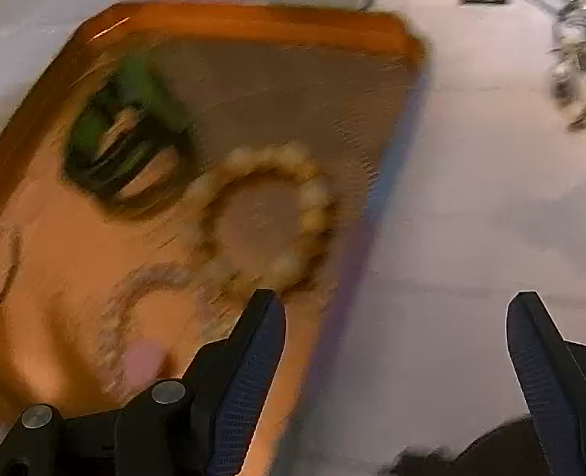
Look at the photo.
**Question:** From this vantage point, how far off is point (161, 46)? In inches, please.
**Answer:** around 11.1 in

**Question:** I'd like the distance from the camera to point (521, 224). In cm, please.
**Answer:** around 16.3 cm

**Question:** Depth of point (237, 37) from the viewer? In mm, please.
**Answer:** around 262 mm

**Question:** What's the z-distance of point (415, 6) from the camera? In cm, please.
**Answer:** around 23.4 cm

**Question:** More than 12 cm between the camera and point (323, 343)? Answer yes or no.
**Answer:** yes

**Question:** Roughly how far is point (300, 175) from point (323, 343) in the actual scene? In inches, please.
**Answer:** around 2.8 in

